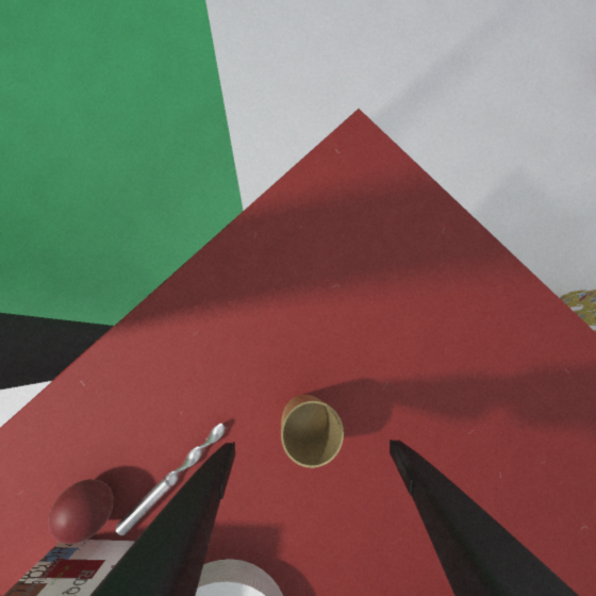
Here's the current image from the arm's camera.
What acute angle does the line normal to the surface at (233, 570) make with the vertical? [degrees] 90
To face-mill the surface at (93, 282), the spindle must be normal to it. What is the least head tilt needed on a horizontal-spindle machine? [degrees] 0
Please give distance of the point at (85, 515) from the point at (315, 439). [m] 0.176
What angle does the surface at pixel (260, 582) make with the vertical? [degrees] 0
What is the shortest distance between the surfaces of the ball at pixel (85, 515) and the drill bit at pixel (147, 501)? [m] 0.010
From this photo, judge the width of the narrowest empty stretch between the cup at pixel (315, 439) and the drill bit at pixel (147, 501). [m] 0.047
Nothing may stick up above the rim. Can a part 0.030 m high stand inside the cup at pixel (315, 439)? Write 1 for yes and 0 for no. 1
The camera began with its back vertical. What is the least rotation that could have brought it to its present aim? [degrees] 80
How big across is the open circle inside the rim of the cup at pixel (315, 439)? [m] 0.044
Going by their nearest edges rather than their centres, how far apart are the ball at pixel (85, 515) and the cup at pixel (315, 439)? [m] 0.138
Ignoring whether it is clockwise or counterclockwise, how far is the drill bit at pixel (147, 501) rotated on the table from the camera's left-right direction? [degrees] 44
